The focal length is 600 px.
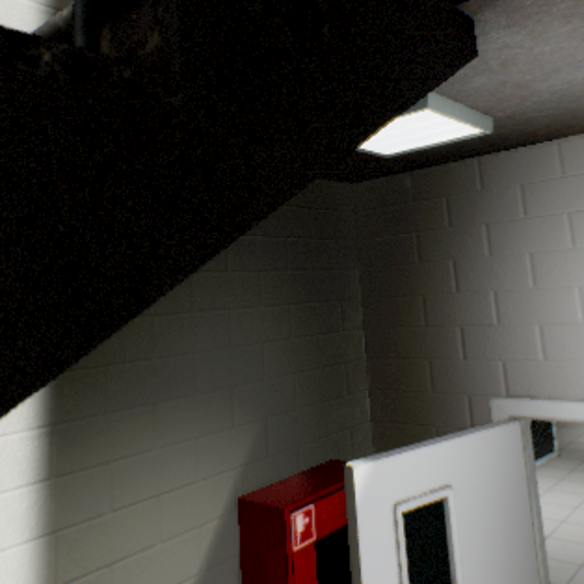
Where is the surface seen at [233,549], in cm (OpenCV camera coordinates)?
(-23, 103, 271)

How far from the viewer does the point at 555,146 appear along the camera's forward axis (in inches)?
105

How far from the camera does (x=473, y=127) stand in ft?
7.04

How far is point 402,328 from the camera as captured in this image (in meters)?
3.30

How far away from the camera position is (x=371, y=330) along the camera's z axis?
344 cm

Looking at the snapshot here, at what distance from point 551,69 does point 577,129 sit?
88 centimetres

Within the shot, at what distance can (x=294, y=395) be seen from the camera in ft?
9.93

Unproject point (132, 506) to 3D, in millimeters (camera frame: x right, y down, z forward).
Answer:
(-569, 750, 2367)

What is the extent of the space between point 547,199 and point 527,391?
2.95ft

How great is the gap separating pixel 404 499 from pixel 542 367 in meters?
0.91

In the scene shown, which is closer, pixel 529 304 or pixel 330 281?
pixel 529 304

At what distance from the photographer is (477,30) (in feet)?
4.67

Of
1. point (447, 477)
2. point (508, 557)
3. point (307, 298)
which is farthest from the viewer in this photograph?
point (307, 298)

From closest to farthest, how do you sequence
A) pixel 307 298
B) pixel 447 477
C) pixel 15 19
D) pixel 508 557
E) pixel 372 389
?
pixel 15 19 → pixel 447 477 → pixel 508 557 → pixel 307 298 → pixel 372 389

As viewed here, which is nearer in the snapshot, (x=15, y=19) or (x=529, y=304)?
(x=15, y=19)

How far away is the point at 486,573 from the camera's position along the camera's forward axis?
267 centimetres

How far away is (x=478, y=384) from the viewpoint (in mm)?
3019

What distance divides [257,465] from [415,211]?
4.91ft

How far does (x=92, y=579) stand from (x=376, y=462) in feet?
3.45

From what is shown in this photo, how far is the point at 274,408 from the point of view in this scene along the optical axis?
2919 mm

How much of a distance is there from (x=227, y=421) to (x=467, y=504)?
106cm

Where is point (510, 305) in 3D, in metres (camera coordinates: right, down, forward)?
(1.06, 0.05, 2.88)
